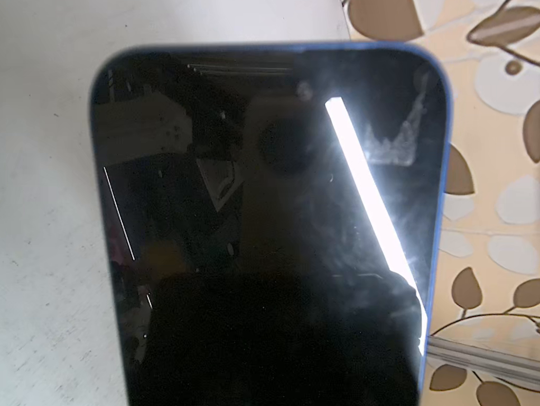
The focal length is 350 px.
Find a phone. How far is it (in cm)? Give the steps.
Location: (271, 154)
Edge pixels: (114, 305), (429, 305)
Size in the image = 429 - 114 = 315 px
Real size: about 7.5 cm
Depth = focal length * real size / size in the image = 350 * 7.5 / 315 = 8.3 cm
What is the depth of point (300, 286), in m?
0.08
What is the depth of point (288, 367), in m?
0.09
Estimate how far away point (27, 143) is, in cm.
20.1
